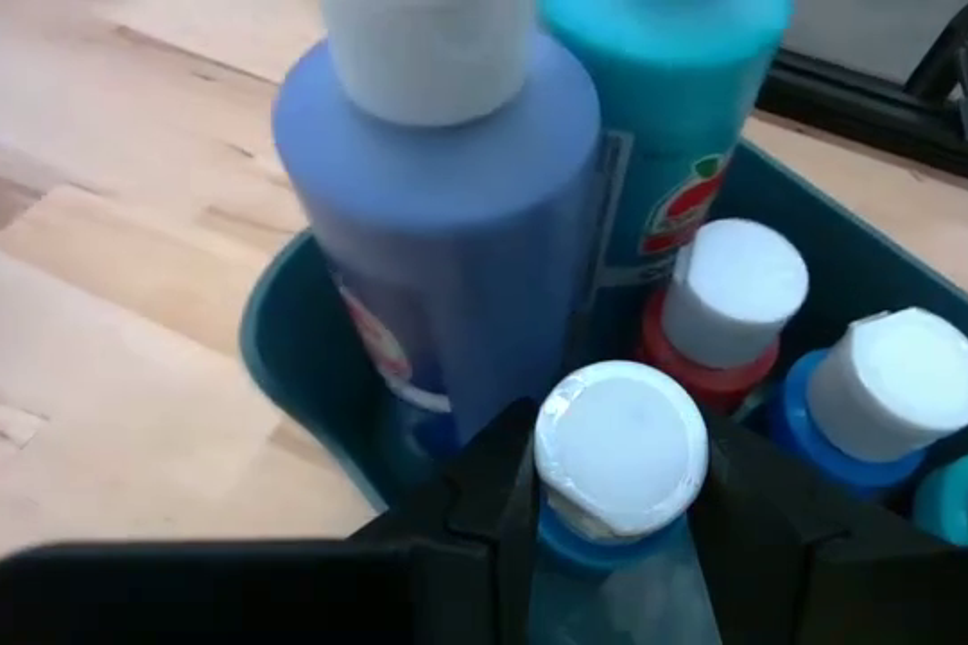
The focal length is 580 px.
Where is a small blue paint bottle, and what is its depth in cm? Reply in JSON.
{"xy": [877, 395], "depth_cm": 10.7}
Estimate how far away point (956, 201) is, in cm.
27.7
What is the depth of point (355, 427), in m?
0.18
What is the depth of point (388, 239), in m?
0.08
